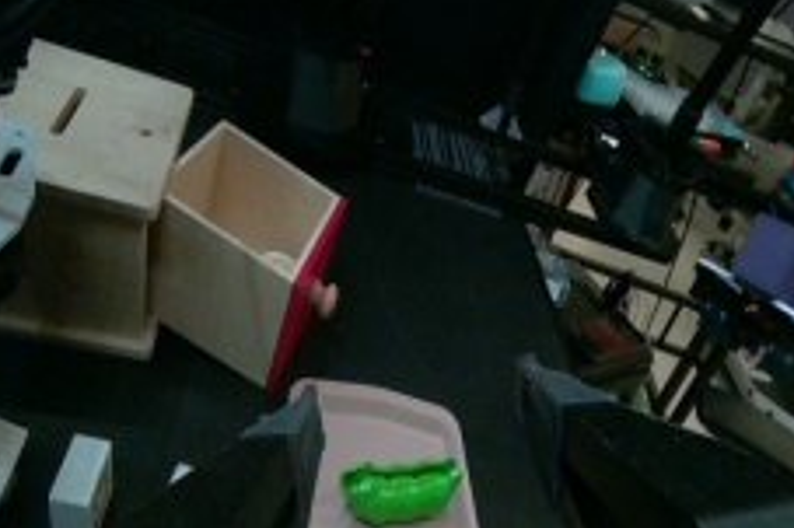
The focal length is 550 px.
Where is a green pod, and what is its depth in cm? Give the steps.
Location: (400, 494)
Edge pixels: (348, 496), (453, 490)
Apparent span = sqrt((453 - 348)**2 + (496 - 490)**2) = 105 px
Physical span ~ 7.8 cm
Depth = focal length * physical span / apparent span = 550 * 7.8 / 105 = 40.9 cm
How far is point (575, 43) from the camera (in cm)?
84.2
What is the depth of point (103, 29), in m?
0.687
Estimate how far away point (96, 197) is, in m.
0.356
